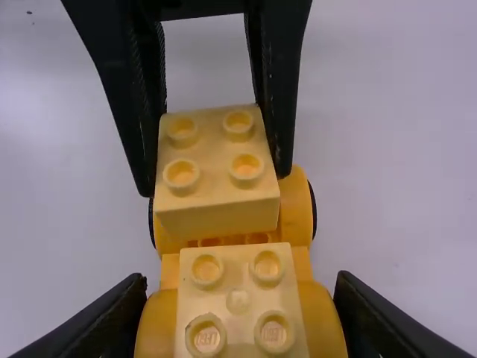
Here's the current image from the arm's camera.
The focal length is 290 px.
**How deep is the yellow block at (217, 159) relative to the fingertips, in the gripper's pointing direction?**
13mm

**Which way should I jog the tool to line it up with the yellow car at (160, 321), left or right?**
Left

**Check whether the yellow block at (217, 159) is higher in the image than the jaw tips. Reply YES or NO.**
YES

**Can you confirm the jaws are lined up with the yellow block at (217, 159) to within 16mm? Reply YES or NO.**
NO

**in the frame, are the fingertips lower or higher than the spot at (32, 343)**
Higher

